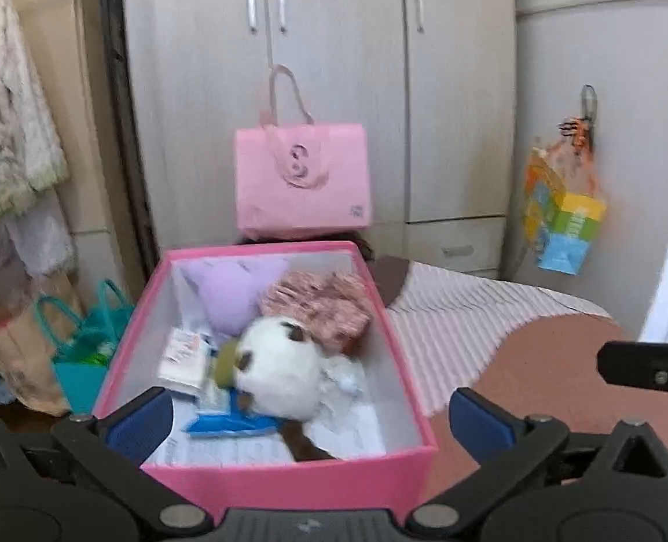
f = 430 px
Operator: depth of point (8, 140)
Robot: 80.2 cm
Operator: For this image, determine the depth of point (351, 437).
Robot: 35.3 cm
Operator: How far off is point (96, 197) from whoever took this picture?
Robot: 111.2 cm
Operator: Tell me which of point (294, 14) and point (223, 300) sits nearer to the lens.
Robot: point (223, 300)
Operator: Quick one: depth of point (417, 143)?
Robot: 112.9 cm
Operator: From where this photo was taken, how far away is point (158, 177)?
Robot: 102.9 cm
